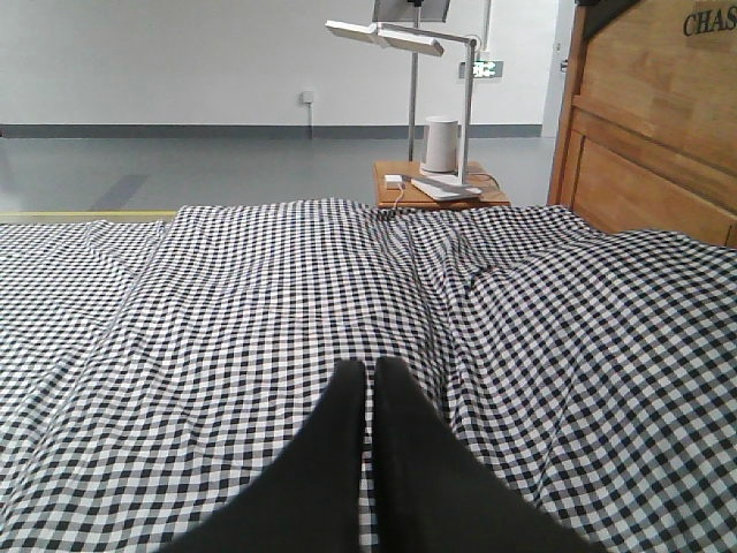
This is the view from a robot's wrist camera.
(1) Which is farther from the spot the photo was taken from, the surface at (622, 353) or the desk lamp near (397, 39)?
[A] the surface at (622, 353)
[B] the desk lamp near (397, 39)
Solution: [B]
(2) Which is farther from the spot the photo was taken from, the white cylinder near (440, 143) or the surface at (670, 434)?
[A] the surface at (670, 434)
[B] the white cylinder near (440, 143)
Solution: [B]
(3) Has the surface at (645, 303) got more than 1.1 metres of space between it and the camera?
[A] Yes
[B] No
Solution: [B]
